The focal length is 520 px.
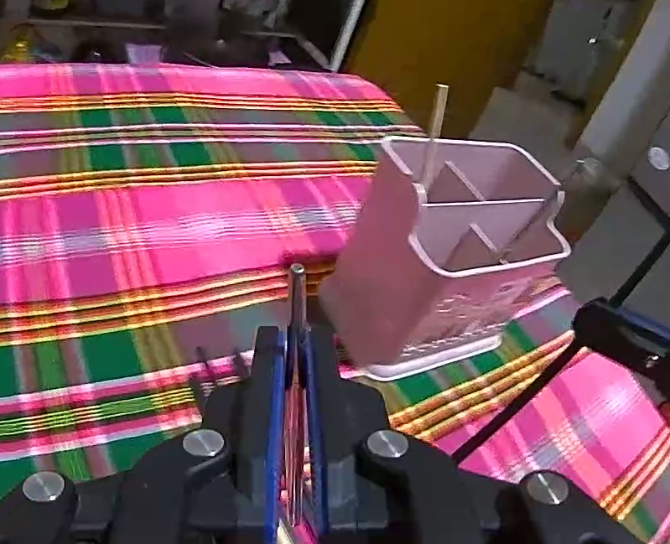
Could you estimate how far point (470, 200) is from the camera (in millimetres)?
359

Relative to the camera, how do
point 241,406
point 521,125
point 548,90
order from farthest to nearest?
point 548,90
point 521,125
point 241,406

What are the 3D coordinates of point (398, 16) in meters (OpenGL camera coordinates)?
(0.222, 0.835, -1.543)

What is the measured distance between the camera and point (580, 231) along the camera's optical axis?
221.0 centimetres

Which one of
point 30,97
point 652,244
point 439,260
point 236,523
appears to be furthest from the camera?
point 652,244

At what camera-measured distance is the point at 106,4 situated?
1278 mm

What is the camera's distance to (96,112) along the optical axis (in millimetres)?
469

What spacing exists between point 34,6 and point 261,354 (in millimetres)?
1550

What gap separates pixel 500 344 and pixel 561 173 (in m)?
2.50

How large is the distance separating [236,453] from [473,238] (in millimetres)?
305

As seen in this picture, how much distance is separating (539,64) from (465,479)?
4.01 m

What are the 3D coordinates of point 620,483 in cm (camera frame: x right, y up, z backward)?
(24.7, -18.8, -36.9)

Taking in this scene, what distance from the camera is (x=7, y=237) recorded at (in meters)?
0.33

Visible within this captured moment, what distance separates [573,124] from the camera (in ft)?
10.95

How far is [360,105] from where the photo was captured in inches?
26.81

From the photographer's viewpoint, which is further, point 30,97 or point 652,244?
point 652,244

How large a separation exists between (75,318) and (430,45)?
172.5 centimetres

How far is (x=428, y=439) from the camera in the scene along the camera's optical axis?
344 mm

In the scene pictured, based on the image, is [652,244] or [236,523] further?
[652,244]

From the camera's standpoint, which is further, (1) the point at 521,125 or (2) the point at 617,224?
(1) the point at 521,125

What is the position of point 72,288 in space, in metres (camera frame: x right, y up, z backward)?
(-0.179, -0.015, -0.323)

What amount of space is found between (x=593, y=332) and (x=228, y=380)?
0.732 ft

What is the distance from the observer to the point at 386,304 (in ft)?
1.11
